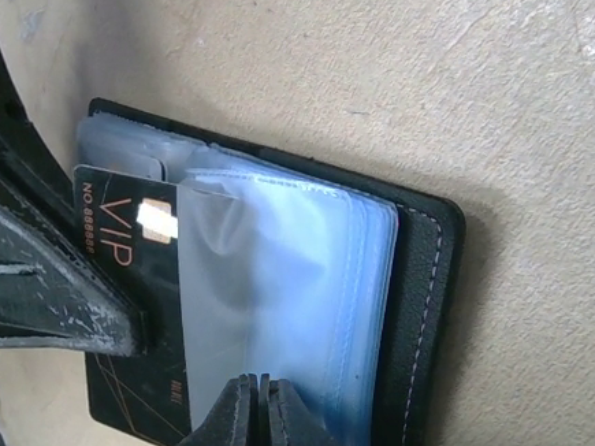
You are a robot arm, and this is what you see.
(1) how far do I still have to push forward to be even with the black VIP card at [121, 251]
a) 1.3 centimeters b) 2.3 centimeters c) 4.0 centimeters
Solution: c) 4.0 centimeters
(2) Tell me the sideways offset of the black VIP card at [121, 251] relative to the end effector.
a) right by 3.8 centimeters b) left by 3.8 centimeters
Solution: b) left by 3.8 centimeters
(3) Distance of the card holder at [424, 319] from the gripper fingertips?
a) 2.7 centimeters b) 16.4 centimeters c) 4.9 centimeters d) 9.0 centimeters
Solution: c) 4.9 centimeters
